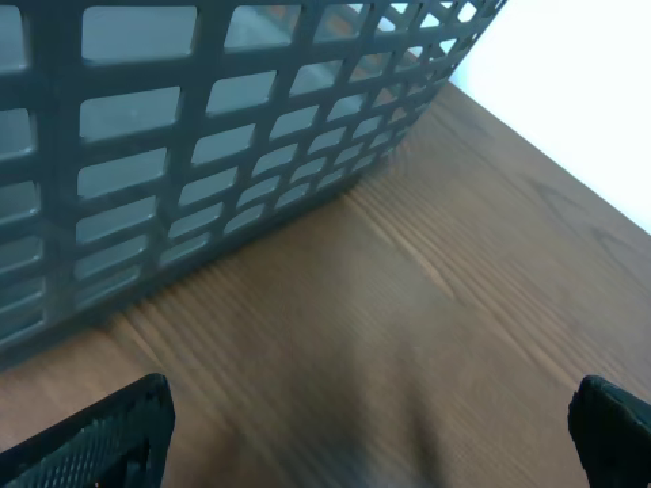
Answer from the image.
[request] Out of the point at (498, 209) and the point at (613, 365), which is closer in?
[reply] The point at (613, 365).
[request] So how far away from us is the point at (118, 408) in this picture (cm)?
[reply] 8.0cm.
[request] camera to the point at (388, 350) distance pls
Answer in cm.
[reply] 27.3cm.
[request] how far away is the point at (498, 209) from the point at (174, 397)
Answer in cm.
[reply] 34.0cm.
